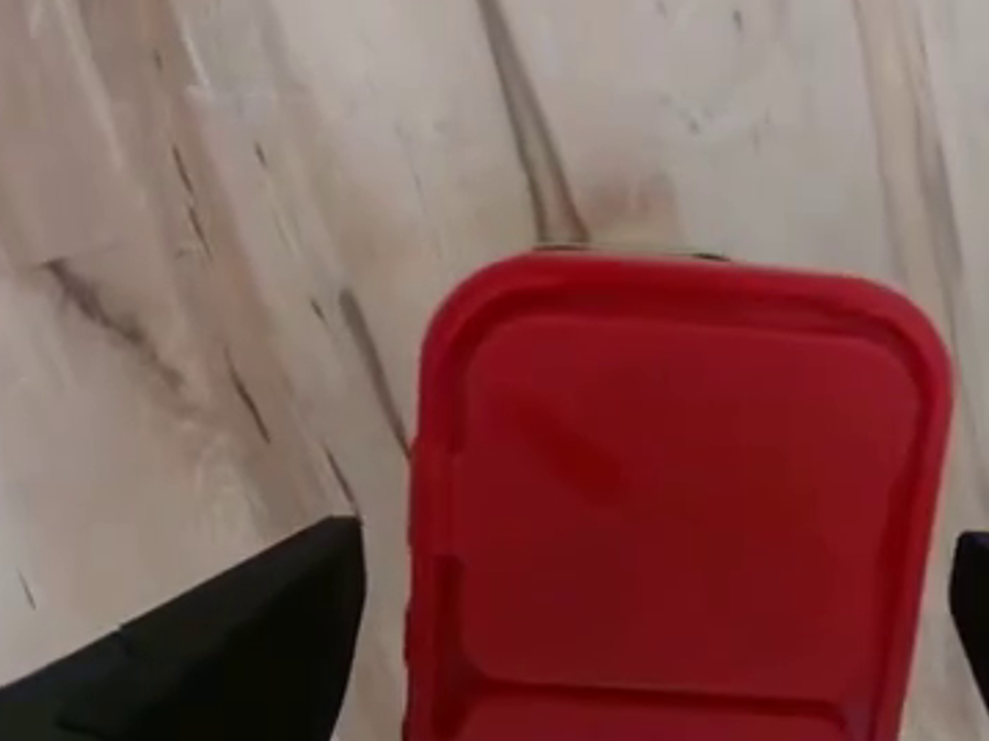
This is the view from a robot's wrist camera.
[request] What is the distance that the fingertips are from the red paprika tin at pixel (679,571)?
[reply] The Euclidean distance from the gripper fingertips to the red paprika tin at pixel (679,571) is 0.029 meters.
